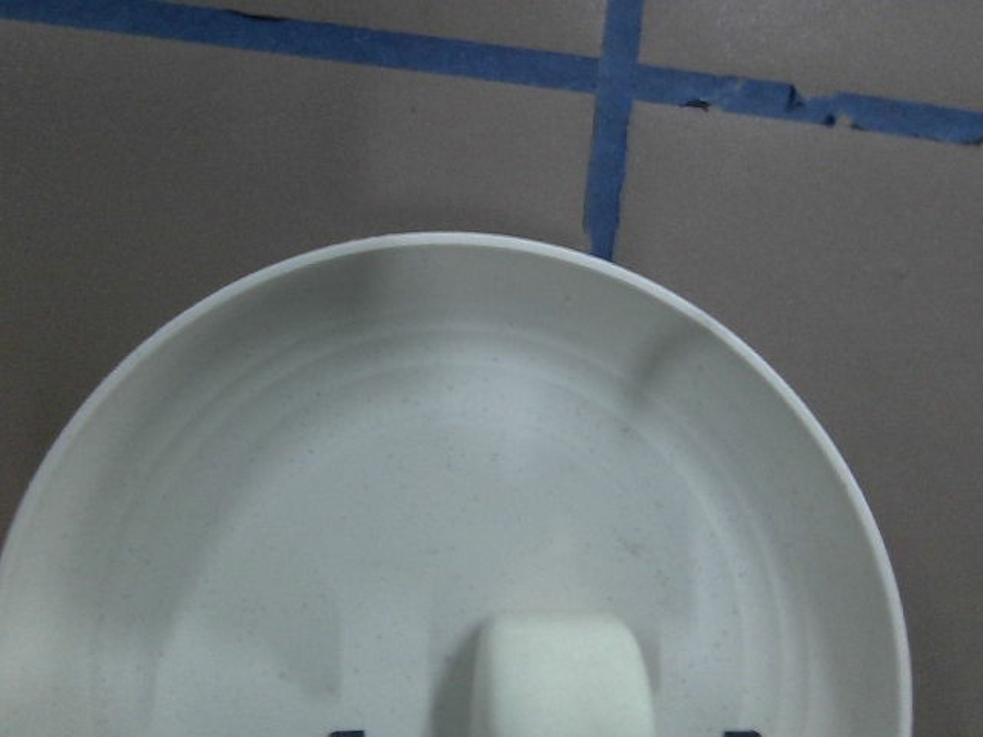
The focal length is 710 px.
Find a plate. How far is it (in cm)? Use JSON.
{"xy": [461, 430], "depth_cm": 18.7}
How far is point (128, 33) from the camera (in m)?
0.192
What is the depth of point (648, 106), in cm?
19.7
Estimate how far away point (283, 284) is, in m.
0.165
